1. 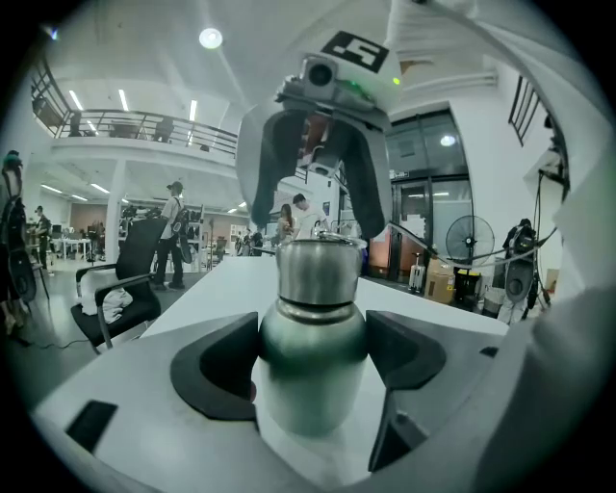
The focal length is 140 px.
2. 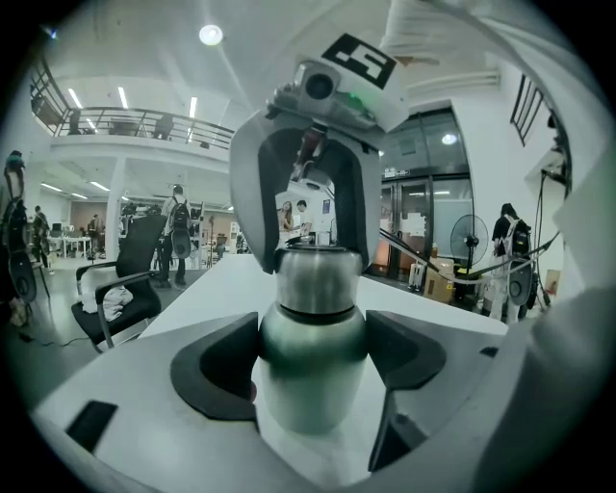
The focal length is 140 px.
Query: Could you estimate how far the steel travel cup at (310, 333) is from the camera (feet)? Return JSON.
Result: {"result_ft": 0.2}
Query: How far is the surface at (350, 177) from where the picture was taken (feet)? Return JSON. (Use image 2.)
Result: {"result_ft": 0.3}
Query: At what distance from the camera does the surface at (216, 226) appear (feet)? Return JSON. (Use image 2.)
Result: {"result_ft": 11.9}
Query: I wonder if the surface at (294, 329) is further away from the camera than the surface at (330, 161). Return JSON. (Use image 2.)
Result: {"result": false}
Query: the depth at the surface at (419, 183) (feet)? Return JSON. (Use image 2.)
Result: {"result_ft": 9.5}
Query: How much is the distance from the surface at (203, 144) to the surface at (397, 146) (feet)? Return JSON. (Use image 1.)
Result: {"result_ft": 16.4}
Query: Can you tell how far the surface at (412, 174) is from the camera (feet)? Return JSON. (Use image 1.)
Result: {"result_ft": 9.6}
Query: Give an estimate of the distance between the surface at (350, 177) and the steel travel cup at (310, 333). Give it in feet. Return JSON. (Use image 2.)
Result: {"result_ft": 0.3}
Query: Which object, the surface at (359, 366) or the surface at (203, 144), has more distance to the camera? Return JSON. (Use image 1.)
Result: {"result": "surface at (203, 144)"}
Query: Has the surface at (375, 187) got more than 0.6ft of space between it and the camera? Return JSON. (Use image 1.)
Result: {"result": false}
